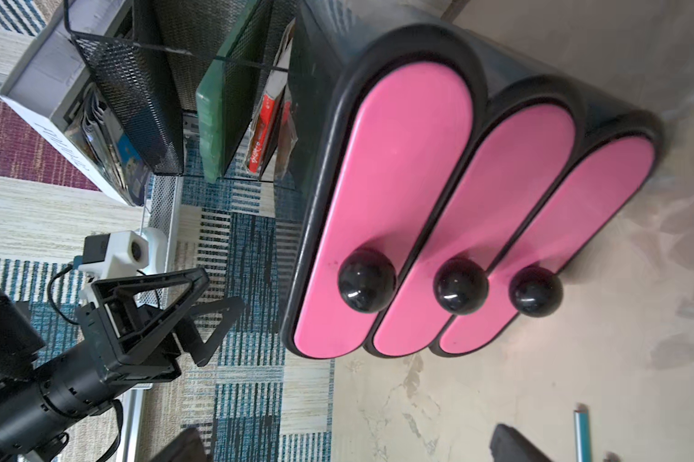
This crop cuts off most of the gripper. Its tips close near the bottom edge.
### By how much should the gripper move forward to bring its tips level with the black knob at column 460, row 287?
8.7 cm

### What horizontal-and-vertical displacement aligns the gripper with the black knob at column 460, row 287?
right: 6.1 cm, up: 0.4 cm

